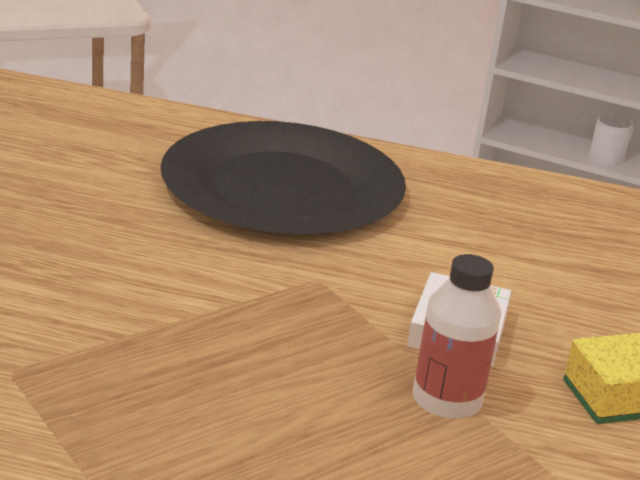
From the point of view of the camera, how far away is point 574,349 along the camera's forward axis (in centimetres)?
91.1

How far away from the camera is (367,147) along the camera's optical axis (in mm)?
1236

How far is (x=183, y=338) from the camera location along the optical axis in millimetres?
930

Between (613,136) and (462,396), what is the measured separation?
1887mm

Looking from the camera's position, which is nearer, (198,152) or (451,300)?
(451,300)

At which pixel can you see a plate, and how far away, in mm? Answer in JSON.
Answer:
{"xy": [283, 177], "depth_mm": 1180}

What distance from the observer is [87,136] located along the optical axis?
1226 millimetres

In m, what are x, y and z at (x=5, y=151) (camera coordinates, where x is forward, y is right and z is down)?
(1.178, -0.315, -0.089)

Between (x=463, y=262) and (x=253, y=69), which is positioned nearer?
(x=463, y=262)

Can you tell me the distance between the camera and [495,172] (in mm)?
1249

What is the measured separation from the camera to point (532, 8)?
274.0cm

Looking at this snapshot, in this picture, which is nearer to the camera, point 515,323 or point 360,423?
point 360,423

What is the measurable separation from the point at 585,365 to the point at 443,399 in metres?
0.117

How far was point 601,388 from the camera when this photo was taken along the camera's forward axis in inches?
34.48

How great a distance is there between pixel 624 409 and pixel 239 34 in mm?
2958

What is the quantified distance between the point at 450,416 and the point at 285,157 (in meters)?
0.429

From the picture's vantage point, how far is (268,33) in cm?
373.4

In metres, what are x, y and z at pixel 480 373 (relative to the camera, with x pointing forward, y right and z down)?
(0.862, 0.117, 0.098)
